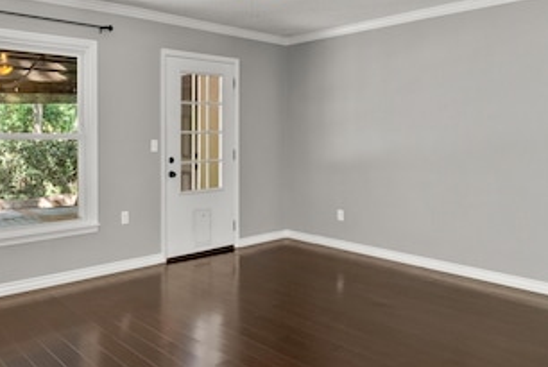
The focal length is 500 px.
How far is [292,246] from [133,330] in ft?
9.20

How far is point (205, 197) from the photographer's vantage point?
5.29 m

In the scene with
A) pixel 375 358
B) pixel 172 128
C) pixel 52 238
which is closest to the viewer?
pixel 375 358

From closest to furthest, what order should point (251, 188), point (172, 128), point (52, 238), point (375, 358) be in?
point (375, 358) → point (52, 238) → point (172, 128) → point (251, 188)

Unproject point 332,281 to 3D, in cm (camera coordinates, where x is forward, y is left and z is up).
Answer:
(459, -47, -83)

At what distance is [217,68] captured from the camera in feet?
17.4

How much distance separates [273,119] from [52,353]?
383 cm

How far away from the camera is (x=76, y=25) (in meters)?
4.06

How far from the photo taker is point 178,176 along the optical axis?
16.4 ft

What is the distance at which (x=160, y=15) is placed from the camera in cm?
463

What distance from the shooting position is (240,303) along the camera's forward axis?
3.92 meters

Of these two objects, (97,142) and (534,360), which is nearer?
(534,360)

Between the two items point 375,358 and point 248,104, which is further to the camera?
point 248,104

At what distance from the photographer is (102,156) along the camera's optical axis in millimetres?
4361

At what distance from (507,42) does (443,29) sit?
0.58m

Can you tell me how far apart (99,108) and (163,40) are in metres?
0.99

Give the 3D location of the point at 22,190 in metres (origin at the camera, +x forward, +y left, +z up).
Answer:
(3.91, 2.08, -0.06)

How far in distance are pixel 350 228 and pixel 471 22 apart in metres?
2.36

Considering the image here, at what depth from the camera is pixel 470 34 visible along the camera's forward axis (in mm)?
4705

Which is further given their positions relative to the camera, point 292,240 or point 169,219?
point 292,240

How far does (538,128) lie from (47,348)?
404 cm

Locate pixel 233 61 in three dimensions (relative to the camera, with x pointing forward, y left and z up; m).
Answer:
(5.45, 0.46, 1.36)

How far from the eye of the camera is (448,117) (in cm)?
491
